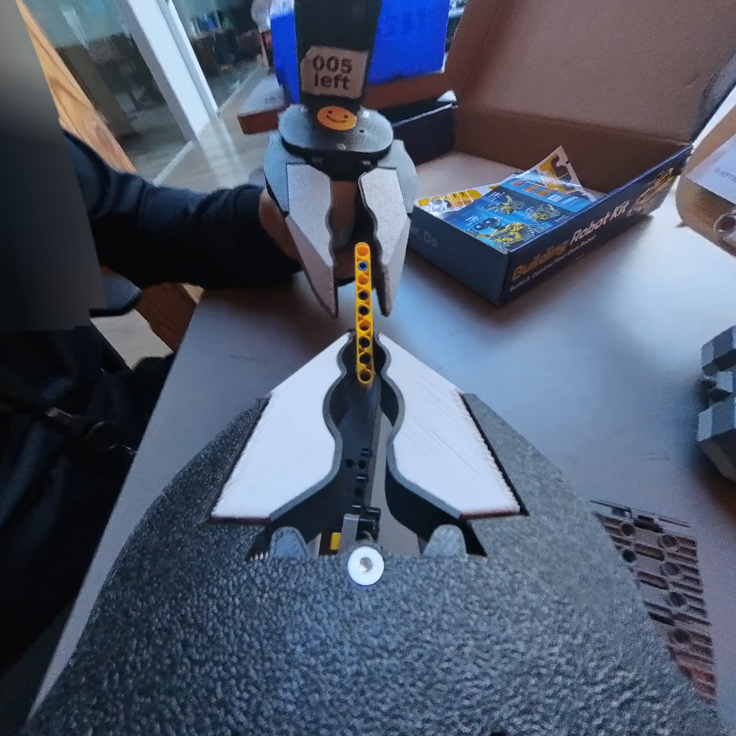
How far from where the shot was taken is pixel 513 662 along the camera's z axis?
0.136 ft

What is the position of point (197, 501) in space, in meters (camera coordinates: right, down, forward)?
(-0.036, 0.028, 0.065)

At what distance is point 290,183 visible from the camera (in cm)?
17.8

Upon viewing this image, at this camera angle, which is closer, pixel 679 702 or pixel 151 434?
pixel 679 702

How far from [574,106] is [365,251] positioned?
1.273ft

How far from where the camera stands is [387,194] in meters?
0.19

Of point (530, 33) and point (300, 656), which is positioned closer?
point (300, 656)

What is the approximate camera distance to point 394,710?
0.124 feet

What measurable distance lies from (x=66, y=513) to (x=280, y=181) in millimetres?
325

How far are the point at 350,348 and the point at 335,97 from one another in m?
0.19

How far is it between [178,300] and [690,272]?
3.504 ft

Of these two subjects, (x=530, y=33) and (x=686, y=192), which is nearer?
(x=686, y=192)

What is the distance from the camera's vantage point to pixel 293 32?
0.47m

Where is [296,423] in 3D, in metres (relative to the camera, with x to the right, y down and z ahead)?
(-0.020, 0.015, 0.086)

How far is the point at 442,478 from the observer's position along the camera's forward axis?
0.232ft

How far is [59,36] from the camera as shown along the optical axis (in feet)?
9.86

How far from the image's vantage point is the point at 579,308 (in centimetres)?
26.4
